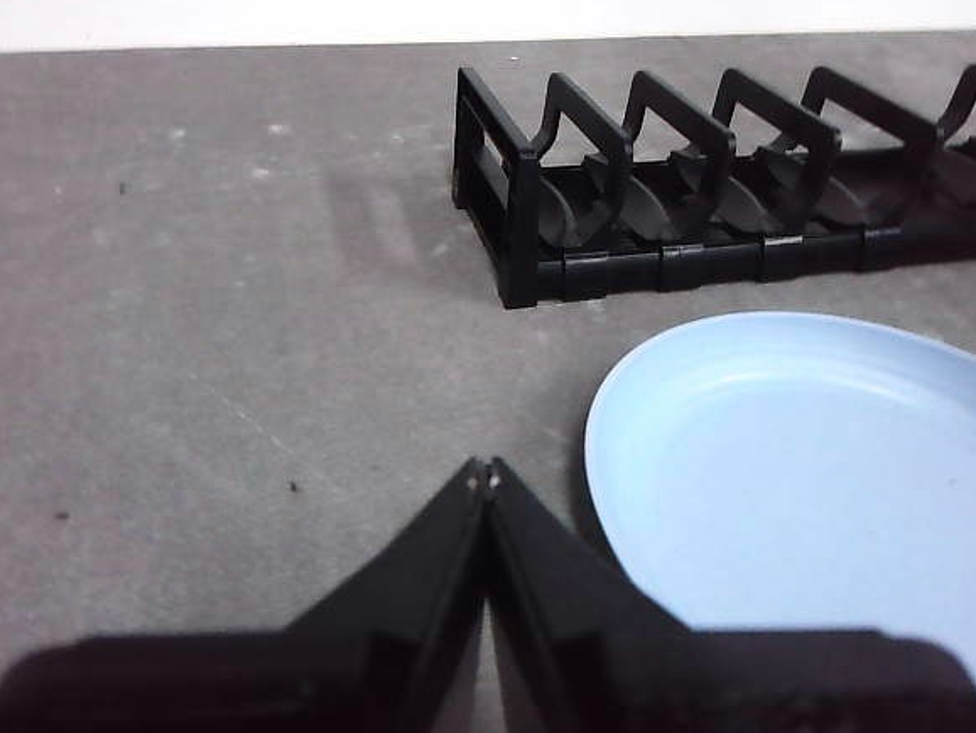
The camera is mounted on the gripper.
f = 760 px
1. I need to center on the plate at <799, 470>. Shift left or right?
The answer is right.
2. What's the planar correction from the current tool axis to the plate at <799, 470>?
Move the gripper 11.7 cm to the right and 7.7 cm down.
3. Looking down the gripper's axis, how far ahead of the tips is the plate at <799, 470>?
About 13.4 cm, forward only.
